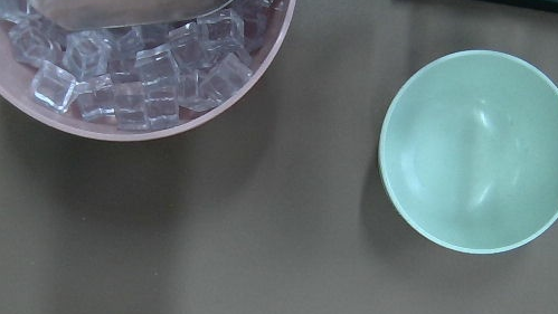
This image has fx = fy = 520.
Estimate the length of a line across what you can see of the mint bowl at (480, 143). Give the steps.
Physical size ≈ 13.3 cm
Opposite edges: (479, 50), (479, 253)
Size in the image = 253 - 50 = 203 px
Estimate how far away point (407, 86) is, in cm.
33.6
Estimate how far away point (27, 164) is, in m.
0.38
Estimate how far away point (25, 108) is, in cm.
28.8
